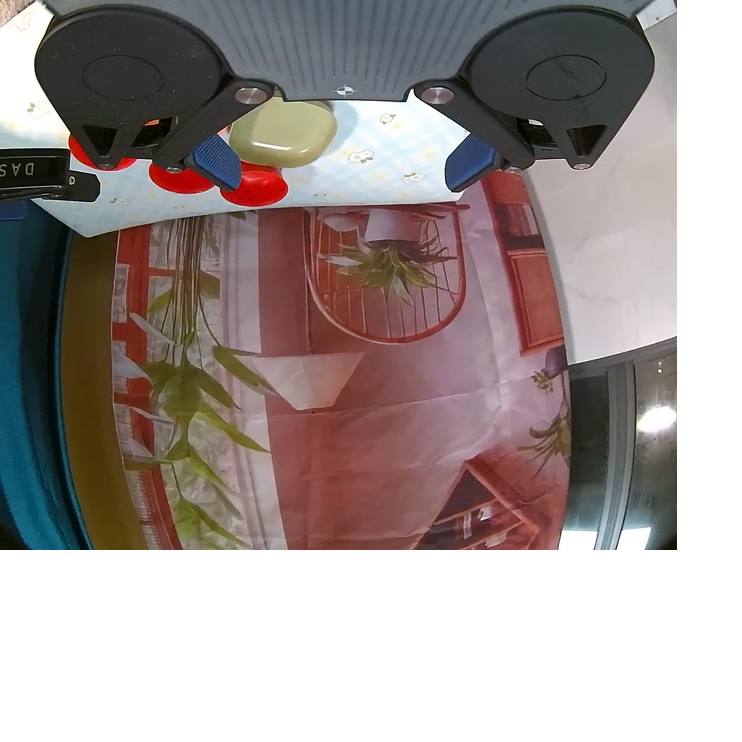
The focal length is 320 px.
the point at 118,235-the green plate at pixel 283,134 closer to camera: green plate at pixel 283,134
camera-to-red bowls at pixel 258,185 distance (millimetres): 553
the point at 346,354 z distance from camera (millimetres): 685
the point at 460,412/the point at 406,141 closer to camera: point at 406,141
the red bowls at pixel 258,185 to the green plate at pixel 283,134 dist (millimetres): 131
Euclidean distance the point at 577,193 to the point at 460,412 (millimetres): 829
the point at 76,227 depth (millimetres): 588
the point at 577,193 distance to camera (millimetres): 865
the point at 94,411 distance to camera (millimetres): 557
